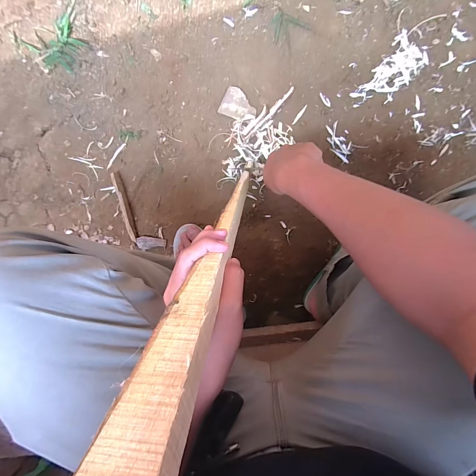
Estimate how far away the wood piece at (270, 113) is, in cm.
59.5
